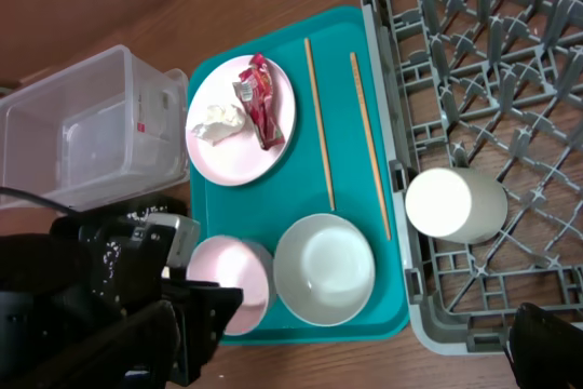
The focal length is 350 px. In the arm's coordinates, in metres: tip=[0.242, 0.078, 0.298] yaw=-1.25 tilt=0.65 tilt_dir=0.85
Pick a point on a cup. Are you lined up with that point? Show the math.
Cup: pixel (456, 205)
Spot straight below the gripper: (443, 259)
Error right in the picture ≈ 0.020 m
Error up in the picture ≈ 0.048 m
Picture right, in the arm's axes = (cos(yaw), sin(yaw)) = (cos(-1.25), sin(-1.25)) = (0.315, -0.949)
Picture up, in the arm's axes = (-sin(yaw), cos(yaw)) = (0.949, 0.315)
Move = error right × picture right + error up × picture up = 0.020 × (0.315, -0.949) + 0.048 × (0.949, 0.315) = (0.052, -0.004) m
Goal = tip + move = (0.242, 0.078) + (0.052, -0.004) = (0.294, 0.074) m
Length of the move = √(0.052² + (-0.004)²) = 0.052 m
Lined up (within 0.02 m)? 0.052 ≥ 0.02, so no
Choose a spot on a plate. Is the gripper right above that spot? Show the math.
Plate: pixel (239, 157)
Spot straight below the gripper: (443, 259)
Error right in the picture ≈ -0.275 m
Error up in the picture ≈ 0.133 m
Picture right, in the arm's axes = (cos(yaw), sin(yaw)) = (cos(-1.25), sin(-1.25)) = (0.315, -0.949)
Picture up, in the arm's axes = (-sin(yaw), cos(yaw)) = (0.949, 0.315)
Move = error right × picture right + error up × picture up = -0.275 × (0.315, -0.949) + 0.133 × (0.949, 0.315) = (0.040, 0.303) m
Goal = tip + move = (0.242, 0.078) + (0.040, 0.303) = (0.282, 0.381) m
Length of the move = √(0.040² + 0.303²) = 0.306 m
Lined up (within 0.02 m)? 0.306 ≥ 0.02, so no
